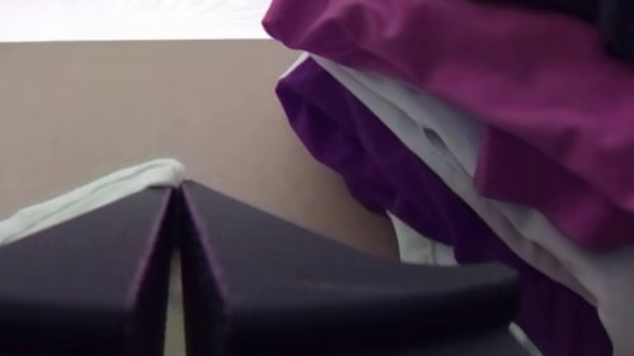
how far away is the spot at (280, 16) from the camera in this shot
A rough figure will do. -> 22 centimeters
From the camera's point of view, is the spot at (412, 229) more than 10 centimeters away? Reply YES or NO. -> YES
Measure the straight-line distance from the spot at (97, 163) to the spot at (499, 153). A rough figure will do. -> 27 centimeters
If you measured straight from the spot at (224, 169) to the spot at (23, 105) with a ruler, what would you get? A rough figure will do. -> 18 centimeters
farther from camera: the spot at (224, 169) than the spot at (499, 153)? Reply YES or NO. -> YES
